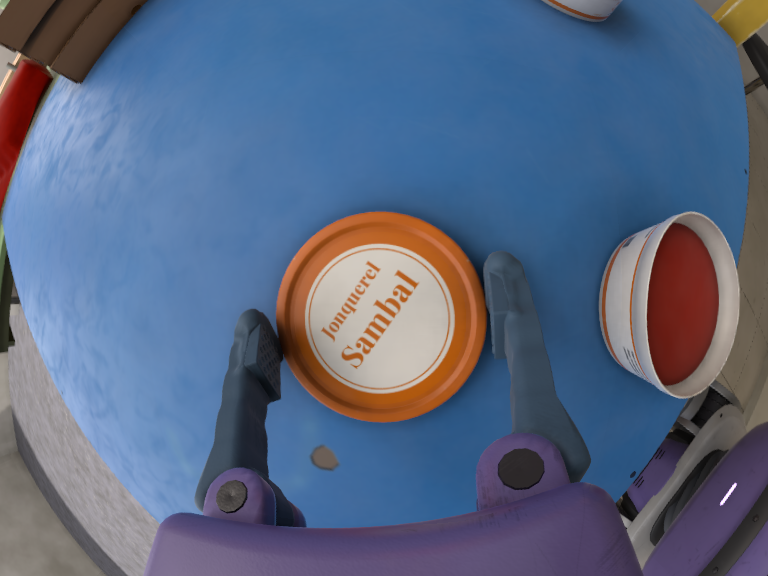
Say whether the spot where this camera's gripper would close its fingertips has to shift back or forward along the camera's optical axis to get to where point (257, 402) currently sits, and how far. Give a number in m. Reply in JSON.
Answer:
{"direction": "back", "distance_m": 0.038}

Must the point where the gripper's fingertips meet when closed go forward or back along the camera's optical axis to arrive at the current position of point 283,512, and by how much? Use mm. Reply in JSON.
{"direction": "back", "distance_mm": 78}

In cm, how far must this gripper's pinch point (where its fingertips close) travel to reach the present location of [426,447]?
8.2

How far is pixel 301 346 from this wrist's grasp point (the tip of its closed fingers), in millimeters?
40

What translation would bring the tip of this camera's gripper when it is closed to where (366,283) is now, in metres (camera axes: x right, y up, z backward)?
(-0.004, 0.011, 0.001)

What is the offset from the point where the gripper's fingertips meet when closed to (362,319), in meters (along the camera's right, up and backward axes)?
(-0.006, -0.005, 0.001)

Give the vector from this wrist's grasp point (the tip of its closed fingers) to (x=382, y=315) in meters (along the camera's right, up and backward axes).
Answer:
(0.003, -0.003, 0.002)

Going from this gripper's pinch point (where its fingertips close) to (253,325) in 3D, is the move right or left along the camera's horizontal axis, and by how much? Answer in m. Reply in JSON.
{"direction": "left", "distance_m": 0.053}

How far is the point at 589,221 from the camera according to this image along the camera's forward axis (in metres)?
0.14

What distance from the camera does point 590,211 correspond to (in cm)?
13.7

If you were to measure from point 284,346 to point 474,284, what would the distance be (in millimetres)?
92

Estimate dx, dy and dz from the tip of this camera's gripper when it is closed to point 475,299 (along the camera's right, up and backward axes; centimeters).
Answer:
(4.4, 0.4, 0.7)

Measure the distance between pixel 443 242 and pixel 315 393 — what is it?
9.1 cm

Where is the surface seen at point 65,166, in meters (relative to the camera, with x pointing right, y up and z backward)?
(-0.361, 0.138, -0.184)

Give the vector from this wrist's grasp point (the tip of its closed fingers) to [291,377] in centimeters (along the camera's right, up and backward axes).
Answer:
(-4.6, -3.9, -1.7)

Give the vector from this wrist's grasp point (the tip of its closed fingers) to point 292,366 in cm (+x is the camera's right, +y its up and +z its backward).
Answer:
(-4.0, -2.9, -0.1)

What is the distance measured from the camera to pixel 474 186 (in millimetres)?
144

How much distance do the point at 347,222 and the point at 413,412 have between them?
0.09 metres

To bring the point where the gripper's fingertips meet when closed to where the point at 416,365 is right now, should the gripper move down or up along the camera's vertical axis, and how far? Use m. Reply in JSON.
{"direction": "down", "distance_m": 0.026}

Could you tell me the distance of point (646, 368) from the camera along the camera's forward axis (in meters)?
0.10
